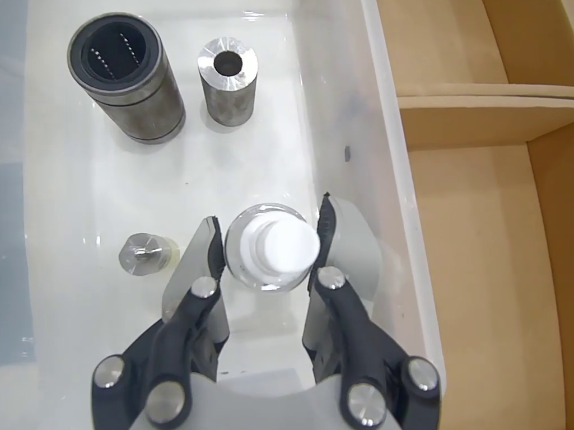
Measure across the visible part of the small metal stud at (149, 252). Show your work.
Physical size ≈ 2.5 cm
Edges: (149, 233), (149, 274)
Size in the image = 274 − 233 = 41 px
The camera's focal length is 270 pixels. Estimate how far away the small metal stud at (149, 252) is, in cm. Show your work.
Depth = focal length × physical size ÷ size in the image = 270 × 2.5 ÷ 41 = 16.5 cm
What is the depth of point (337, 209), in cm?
11.4
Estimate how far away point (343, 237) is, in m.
0.10
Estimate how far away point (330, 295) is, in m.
0.09
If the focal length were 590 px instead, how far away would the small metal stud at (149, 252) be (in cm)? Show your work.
Depth = focal length × physical size ÷ size in the image = 590 × 2.5 ÷ 41 = 36.0 cm
